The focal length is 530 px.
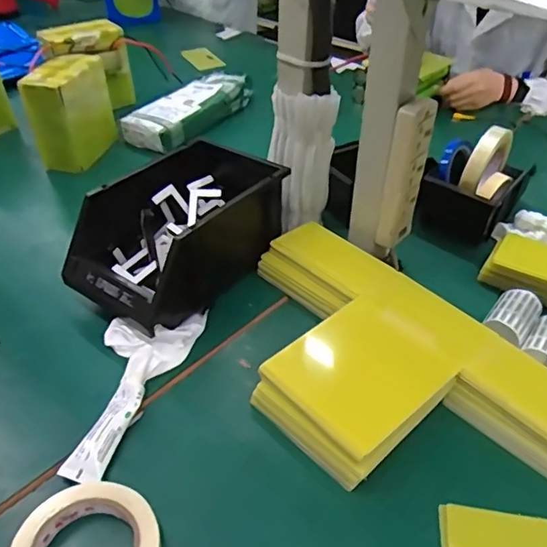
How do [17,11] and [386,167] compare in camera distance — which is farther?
[17,11]

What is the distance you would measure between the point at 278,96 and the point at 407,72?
0.502ft

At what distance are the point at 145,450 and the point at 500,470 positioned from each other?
333 mm

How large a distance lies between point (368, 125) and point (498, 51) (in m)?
0.656

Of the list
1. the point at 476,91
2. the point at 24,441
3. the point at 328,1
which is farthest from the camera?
the point at 476,91

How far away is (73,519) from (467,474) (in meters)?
0.352

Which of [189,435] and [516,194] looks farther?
[516,194]

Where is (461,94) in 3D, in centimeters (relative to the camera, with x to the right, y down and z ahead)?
(35.9, -33.9, 104.6)

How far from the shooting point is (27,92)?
0.785 m

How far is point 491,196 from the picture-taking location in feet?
2.320

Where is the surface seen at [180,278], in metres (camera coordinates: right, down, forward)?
(-0.102, 0.006, 0.584)

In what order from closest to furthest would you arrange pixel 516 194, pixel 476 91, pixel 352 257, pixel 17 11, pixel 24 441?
pixel 24 441, pixel 352 257, pixel 516 194, pixel 476 91, pixel 17 11

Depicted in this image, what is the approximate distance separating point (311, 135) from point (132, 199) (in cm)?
23.0

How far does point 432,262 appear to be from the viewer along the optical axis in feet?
2.530

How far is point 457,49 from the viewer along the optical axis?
1.160m

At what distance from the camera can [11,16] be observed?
1.494 meters

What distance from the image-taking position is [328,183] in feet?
2.307

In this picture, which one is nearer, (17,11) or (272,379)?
(272,379)

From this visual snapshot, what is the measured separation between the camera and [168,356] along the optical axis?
0.568 metres

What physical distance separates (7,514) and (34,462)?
48 mm

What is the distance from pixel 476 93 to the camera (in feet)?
3.384

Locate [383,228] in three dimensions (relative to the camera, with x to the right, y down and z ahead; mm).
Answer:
(133, -53, 647)

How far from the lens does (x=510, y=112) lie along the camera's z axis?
3.478ft
